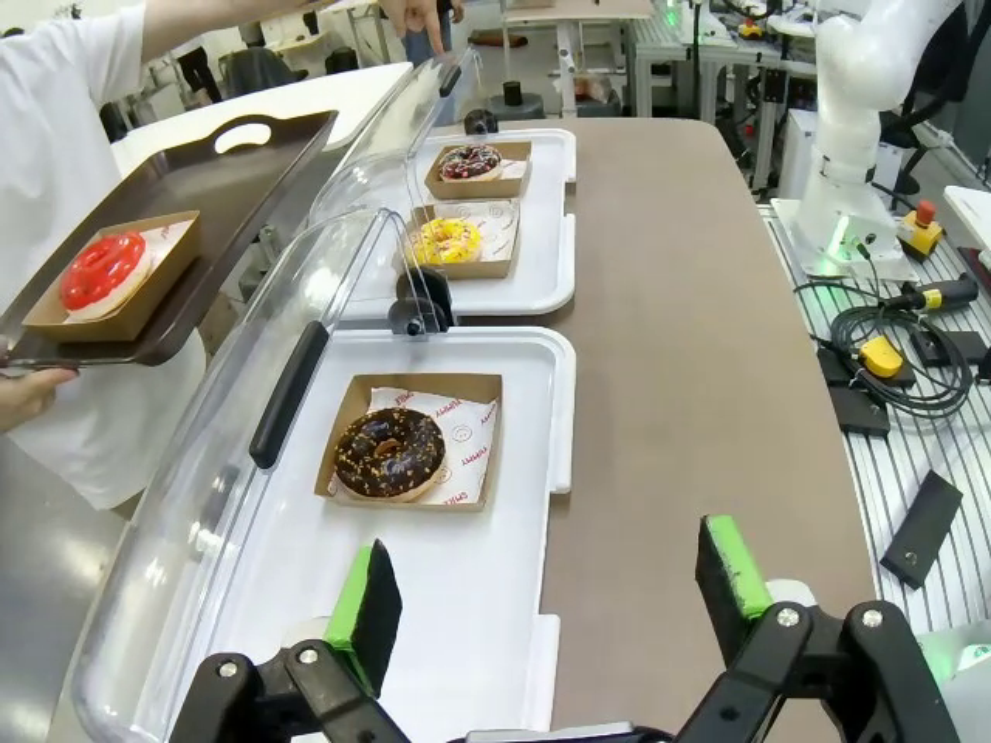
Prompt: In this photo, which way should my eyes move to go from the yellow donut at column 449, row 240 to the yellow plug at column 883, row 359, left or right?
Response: Right

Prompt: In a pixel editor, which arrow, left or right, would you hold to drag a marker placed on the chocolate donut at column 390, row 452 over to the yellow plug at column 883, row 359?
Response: Right

